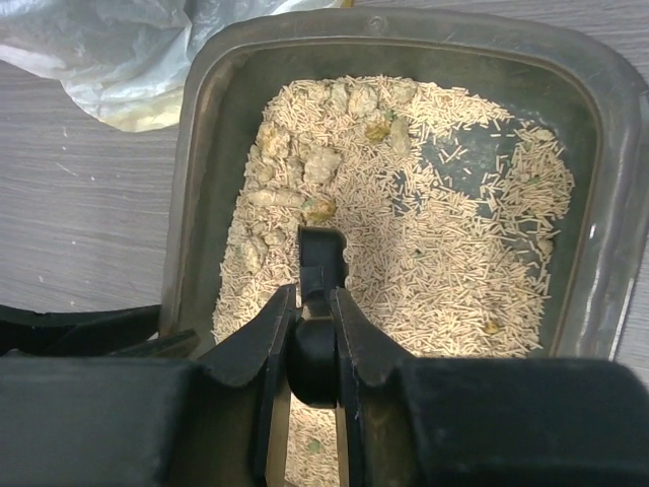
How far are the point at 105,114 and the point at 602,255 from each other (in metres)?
0.389

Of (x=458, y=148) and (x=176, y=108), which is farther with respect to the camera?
(x=176, y=108)

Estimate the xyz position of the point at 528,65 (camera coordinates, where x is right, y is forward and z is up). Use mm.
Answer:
(83, 156, 72)

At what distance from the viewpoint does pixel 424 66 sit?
0.260 metres

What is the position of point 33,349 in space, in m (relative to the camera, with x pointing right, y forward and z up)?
(-0.148, 0.204, -0.052)

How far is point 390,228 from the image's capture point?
0.916ft

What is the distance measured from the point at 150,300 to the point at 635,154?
1.236 feet

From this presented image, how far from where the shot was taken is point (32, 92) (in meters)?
0.443

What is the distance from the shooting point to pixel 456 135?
10.49 inches

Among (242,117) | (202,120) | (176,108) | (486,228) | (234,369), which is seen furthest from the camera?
(176,108)

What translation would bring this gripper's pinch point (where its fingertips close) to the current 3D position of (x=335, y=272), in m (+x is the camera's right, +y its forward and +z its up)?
(0.011, 0.065, 0.005)

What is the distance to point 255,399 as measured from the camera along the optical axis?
5.2 cm

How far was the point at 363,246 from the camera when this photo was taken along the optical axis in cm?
28.4

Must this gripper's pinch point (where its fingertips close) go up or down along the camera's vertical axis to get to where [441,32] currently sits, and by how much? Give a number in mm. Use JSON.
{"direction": "up", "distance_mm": 109}

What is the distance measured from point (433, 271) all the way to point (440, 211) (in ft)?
0.134

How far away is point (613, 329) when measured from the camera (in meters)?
0.187

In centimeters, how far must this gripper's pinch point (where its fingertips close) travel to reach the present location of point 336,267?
6.7

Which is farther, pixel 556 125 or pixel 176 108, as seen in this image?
pixel 176 108

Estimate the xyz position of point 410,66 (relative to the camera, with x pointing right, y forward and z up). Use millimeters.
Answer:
(60, 263, 120)

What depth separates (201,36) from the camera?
0.295 m

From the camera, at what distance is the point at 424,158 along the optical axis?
0.901ft

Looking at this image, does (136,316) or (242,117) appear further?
(242,117)

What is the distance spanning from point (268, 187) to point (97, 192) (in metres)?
0.215

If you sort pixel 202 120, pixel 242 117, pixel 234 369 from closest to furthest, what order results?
pixel 234 369
pixel 202 120
pixel 242 117

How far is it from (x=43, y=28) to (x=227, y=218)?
16.3cm

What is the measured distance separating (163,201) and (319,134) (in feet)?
0.557

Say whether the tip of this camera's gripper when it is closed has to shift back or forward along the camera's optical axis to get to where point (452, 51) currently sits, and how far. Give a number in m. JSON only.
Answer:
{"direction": "forward", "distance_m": 0.020}
